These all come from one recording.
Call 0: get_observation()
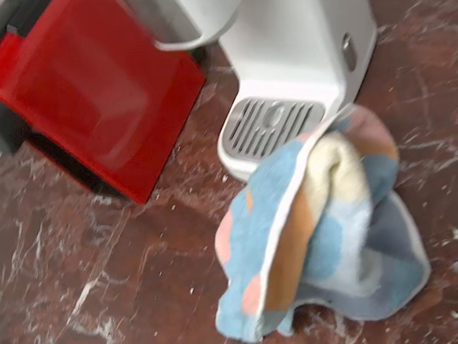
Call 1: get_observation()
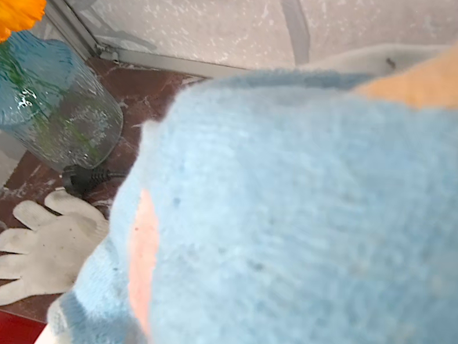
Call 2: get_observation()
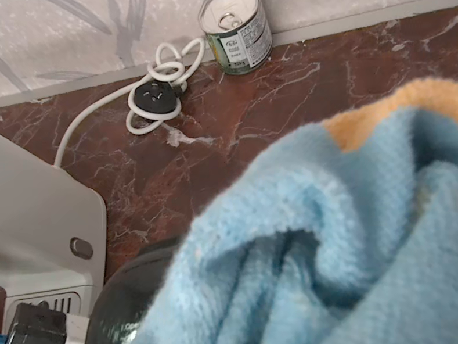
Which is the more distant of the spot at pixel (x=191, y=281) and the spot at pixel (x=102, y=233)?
The spot at pixel (x=102, y=233) lies farther out.

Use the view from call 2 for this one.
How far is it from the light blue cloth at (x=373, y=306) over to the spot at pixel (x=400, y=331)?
Just about 0.6cm.

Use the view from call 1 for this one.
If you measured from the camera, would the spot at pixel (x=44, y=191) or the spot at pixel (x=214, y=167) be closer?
That would be the spot at pixel (x=214, y=167).

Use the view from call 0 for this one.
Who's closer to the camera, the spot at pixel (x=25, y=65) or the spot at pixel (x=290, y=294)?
The spot at pixel (x=290, y=294) is nearer the lens.

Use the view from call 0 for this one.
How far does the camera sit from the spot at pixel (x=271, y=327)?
22.9cm or so.

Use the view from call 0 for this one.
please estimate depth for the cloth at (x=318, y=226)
Roughly 25.1cm.

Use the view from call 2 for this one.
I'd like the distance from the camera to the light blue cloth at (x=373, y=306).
Its depth is about 6.7cm.

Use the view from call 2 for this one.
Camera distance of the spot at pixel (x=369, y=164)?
7.9cm or so.

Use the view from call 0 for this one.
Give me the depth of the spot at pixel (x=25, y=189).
Depth: 59.5cm.

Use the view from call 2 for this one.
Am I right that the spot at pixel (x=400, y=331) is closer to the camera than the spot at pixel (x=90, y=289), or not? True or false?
true

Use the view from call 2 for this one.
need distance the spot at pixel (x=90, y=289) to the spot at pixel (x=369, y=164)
roughly 40.2cm

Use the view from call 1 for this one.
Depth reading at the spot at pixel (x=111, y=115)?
Maybe 52.2cm.

